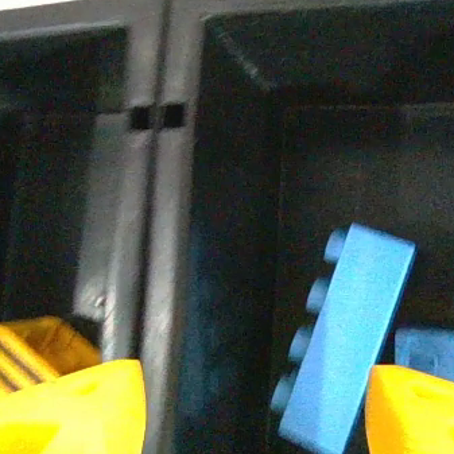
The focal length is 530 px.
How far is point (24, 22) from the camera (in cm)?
14.9
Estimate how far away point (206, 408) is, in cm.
13.4
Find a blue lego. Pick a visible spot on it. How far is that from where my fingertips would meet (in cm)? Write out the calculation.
Where the fingertips would meet: pixel (256, 390), depth ≈ 9.3 cm
Blue lego: pixel (321, 396), depth ≈ 15.1 cm
Forward = object depth − fingertip depth = 15.1 − 9.3 = 5.8 cm
Right of the fingertips ≈ 1.9 cm
Down from the fingertips ≈ 2.4 cm
Total distance = √(forward² + right² + down²) = √(5.8² + 1.9² + 2.4²) = 6.6 cm
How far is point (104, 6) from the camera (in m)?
0.14
